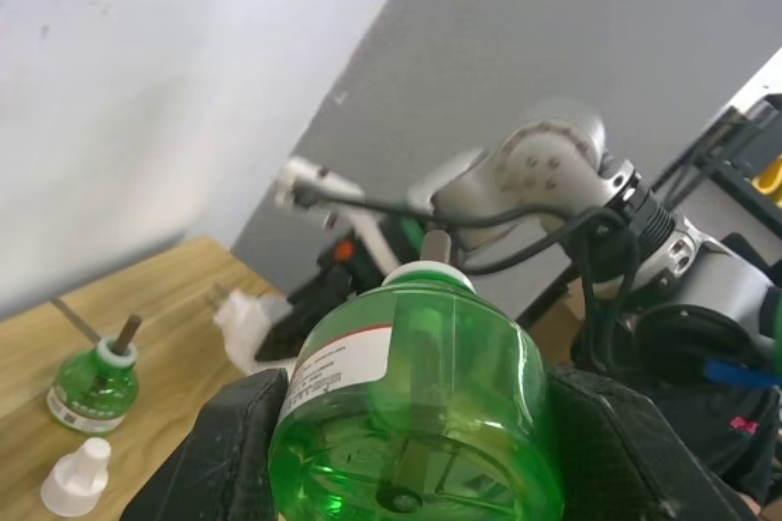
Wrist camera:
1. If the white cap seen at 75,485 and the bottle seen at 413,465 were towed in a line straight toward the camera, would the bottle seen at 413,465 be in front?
yes
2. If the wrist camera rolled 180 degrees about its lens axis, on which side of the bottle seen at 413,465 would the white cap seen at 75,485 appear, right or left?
right
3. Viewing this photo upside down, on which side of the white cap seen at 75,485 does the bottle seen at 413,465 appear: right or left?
left
